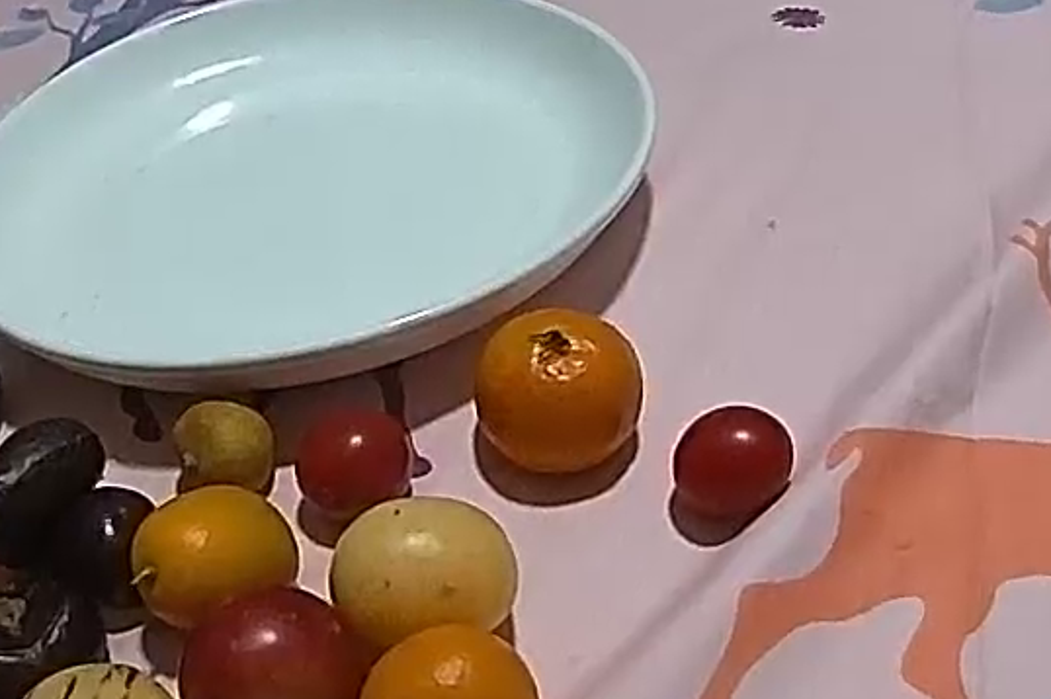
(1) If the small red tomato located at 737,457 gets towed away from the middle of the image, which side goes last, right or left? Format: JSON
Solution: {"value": "left"}
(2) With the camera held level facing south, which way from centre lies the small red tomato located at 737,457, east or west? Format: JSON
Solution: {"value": "west"}
